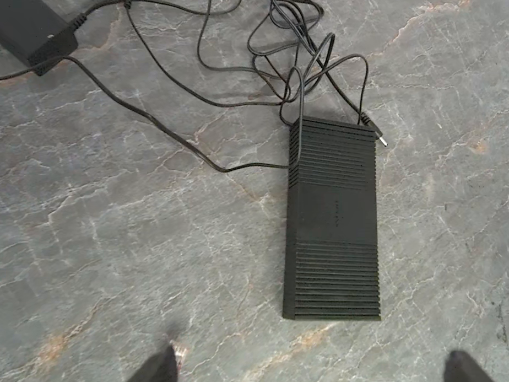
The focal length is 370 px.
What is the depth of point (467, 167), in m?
0.36
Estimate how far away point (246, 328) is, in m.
0.26
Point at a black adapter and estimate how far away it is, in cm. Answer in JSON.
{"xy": [14, 15], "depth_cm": 24.2}
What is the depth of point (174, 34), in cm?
30.1
